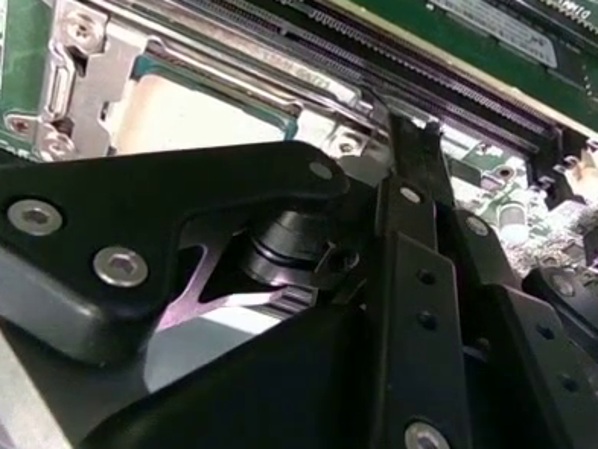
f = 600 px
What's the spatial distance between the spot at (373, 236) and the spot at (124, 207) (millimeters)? 41 mm.
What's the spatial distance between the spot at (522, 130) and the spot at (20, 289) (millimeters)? 119 mm.
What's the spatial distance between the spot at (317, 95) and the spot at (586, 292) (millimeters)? 77 mm.
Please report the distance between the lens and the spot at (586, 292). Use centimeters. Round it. 12 cm.
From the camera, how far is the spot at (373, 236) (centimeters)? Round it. 10 cm.
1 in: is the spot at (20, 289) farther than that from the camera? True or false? True.
